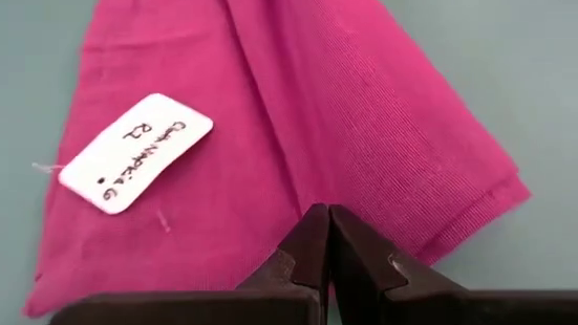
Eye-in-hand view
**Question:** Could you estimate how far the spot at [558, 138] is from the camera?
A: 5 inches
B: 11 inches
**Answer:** A

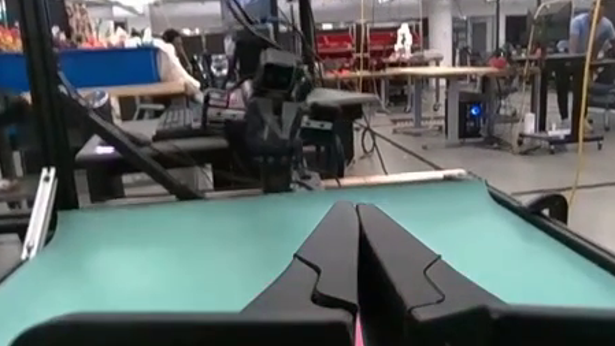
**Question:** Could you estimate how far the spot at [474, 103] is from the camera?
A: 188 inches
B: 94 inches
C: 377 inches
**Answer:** A

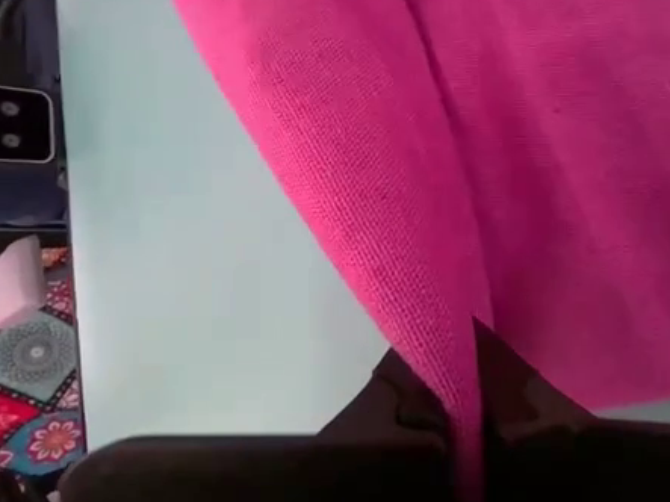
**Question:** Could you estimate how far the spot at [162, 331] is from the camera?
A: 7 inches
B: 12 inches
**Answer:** B

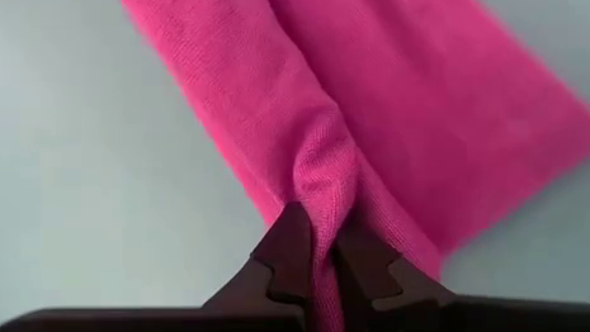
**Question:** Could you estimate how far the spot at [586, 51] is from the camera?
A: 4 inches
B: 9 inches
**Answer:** A

